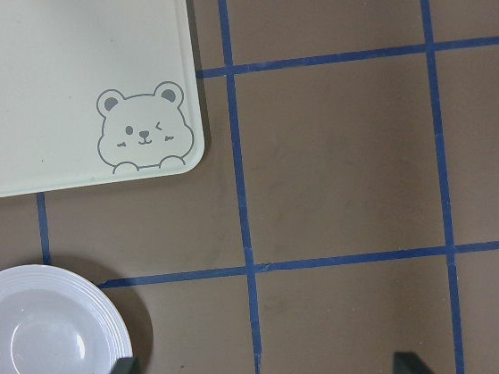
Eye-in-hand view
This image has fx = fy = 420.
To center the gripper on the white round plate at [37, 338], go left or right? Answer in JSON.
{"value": "left"}
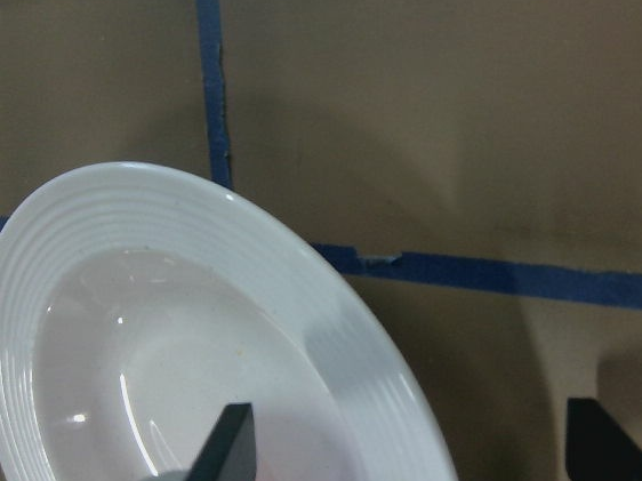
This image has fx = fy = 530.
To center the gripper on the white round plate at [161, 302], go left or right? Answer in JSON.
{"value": "left"}
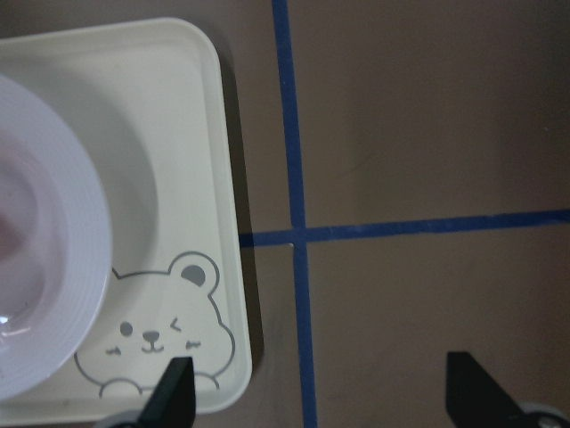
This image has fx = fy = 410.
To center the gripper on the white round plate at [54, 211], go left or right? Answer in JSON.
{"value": "left"}
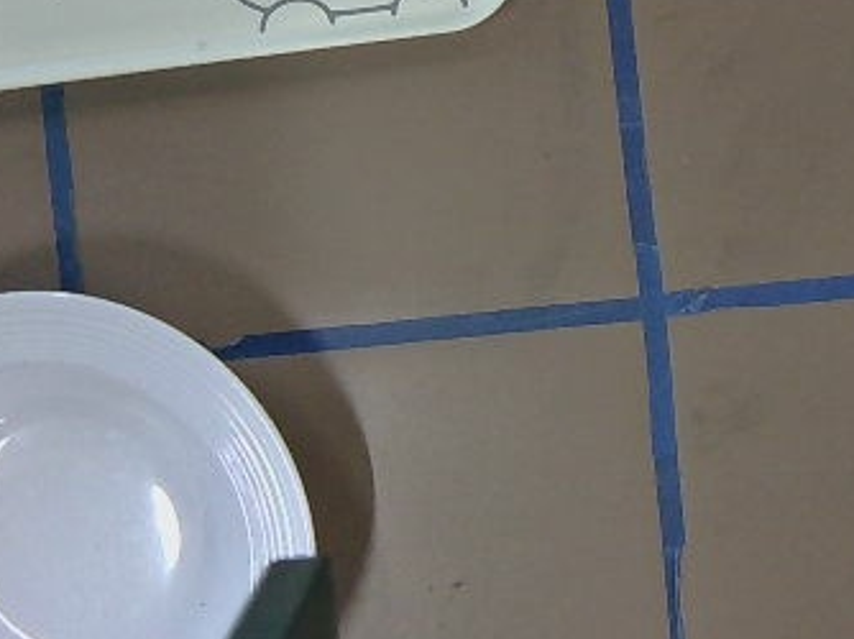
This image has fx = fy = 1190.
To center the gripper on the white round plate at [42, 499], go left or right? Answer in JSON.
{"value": "left"}
